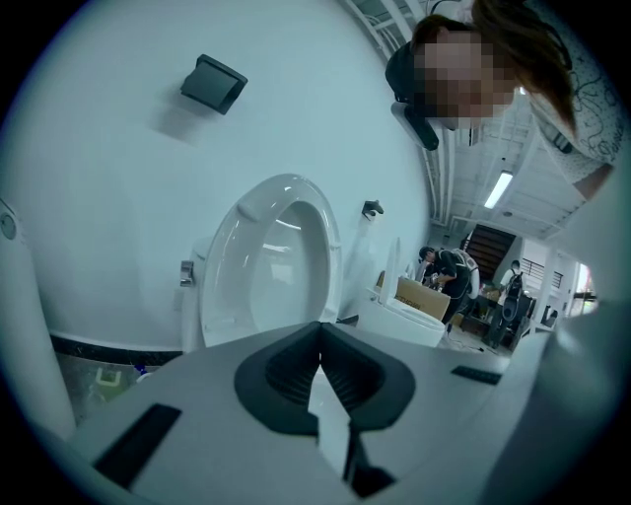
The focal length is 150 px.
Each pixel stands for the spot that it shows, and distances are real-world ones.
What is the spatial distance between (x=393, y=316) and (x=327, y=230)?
900mm

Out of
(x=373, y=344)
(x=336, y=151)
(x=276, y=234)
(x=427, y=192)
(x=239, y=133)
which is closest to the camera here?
(x=373, y=344)

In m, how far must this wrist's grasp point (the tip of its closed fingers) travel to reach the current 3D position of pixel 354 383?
0.051

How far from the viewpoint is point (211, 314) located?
7.19 inches

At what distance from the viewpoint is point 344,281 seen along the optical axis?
1.159 metres

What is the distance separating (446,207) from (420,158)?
1.870m

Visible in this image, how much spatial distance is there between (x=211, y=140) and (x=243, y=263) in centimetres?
44.8

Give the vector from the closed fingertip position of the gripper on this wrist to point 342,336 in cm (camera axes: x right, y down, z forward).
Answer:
(0.7, -0.4, -3.1)

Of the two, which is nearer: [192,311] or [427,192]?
[192,311]

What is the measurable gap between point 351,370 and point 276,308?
0.297 m

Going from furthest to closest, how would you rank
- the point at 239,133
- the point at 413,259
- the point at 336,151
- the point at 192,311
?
the point at 413,259 → the point at 336,151 → the point at 239,133 → the point at 192,311

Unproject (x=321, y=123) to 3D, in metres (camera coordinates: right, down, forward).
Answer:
(0.023, -0.630, 0.597)

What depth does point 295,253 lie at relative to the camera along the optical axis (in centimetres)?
37.4

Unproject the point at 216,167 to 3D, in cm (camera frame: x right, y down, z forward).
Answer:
(-32.5, -27.4, 38.8)

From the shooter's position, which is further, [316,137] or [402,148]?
[402,148]

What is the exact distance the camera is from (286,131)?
1.651 ft

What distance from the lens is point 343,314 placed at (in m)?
1.330

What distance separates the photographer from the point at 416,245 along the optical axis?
9.567 feet

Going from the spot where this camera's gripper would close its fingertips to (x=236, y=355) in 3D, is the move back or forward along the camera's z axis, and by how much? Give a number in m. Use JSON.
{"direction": "back", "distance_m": 0.052}

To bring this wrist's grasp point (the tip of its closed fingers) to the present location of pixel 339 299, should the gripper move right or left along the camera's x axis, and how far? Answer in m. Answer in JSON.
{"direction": "right", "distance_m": 0.059}

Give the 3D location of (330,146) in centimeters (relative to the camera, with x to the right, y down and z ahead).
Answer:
(7.1, -54.9, 67.7)

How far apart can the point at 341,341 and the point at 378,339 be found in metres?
0.021

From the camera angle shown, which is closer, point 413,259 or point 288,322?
point 288,322

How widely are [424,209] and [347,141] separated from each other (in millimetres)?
2864

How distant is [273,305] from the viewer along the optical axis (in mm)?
326

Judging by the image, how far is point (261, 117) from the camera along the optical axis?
421mm

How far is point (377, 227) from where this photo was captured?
1.292 m
